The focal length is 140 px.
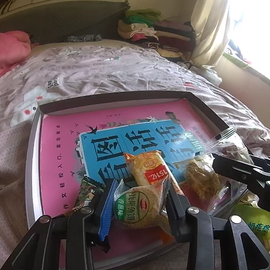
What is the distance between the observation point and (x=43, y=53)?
23.64 inches

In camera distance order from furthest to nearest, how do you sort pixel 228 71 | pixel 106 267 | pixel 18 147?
1. pixel 228 71
2. pixel 18 147
3. pixel 106 267

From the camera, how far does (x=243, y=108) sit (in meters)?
0.395

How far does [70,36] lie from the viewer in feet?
4.243

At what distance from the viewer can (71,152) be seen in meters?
0.169

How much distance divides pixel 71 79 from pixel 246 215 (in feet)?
1.526

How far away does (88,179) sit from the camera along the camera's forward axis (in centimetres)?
13.1

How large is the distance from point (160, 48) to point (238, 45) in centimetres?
122.6

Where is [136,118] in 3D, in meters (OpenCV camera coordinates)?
(0.002, -0.028, 0.238)

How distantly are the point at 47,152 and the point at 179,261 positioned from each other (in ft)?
0.643

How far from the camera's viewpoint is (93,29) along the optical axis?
1380mm

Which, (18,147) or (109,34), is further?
(109,34)

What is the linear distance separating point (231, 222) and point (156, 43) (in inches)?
67.75

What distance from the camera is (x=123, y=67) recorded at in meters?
0.504

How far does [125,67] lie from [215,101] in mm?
341

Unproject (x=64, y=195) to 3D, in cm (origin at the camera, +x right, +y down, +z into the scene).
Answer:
(-7.4, 6.2, 12.8)

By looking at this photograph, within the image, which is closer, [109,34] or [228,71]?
[228,71]

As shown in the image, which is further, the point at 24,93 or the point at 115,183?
the point at 24,93

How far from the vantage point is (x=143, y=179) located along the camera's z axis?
132 mm

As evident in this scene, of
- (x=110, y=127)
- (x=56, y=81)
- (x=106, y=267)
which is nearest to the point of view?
(x=106, y=267)

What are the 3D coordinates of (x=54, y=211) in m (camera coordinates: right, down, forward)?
(-0.081, 0.074, 0.112)

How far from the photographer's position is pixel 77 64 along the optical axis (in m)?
0.456

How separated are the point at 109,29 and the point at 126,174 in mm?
1959
